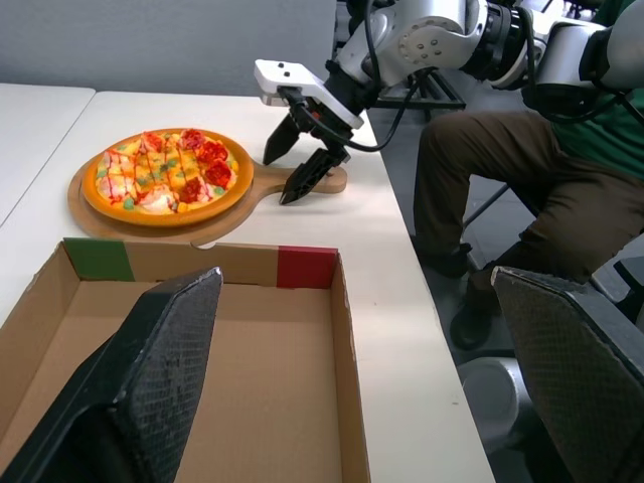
**Out of pixel (7, 165) and pixel (82, 117), which one is the farther away? Answer in JSON.**
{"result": "pixel (82, 117)"}

**Looking at this photo, what's the depth of pixel (13, 311)? Measure in millimeters. Answer in JSON.**
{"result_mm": 262}

**Looking at this photo, is pixel (343, 203) or pixel (199, 348) farther from where the picture was taken? Answer in JSON.**
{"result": "pixel (343, 203)"}

**is pixel (410, 385) closer than 600 millimetres to the camera
Answer in JSON.**
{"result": true}

**How far would I have to move to get from pixel (410, 385) to pixel (13, 311) in a straight line? Measure in millimeters. Answer in JSON.**
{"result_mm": 281}

